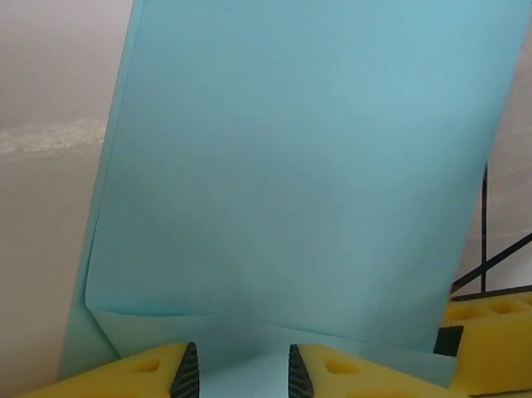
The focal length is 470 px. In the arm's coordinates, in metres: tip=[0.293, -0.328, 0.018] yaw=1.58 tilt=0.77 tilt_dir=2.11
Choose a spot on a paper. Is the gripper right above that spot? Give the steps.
Paper: pixel (318, 61)
Spot straight below the gripper: (221, 352)
Error right in the image ≈ 0.029 m
Error up in the image ≈ 0.064 m
Image right, in the arm's axes = (cos(yaw), sin(yaw)) = (cos(1.58), sin(1.58)) = (-0.009, 1.000)
Image up, in the arm's axes = (-sin(yaw), cos(yaw)) = (-1.000, -0.009)
Move = error right · image right + error up · image up = 0.029 · (-0.009, 1.000) + 0.064 · (-1.000, -0.009) = (-0.064, 0.028) m
Target = tip + move = (0.293, -0.328) + (-0.064, 0.028) = (0.229, -0.300) m
Length of the move = √((-0.064)² + 0.028²) = 0.070 m
Lined up (within 0.02 m)? 0.070 ≥ 0.02, so no
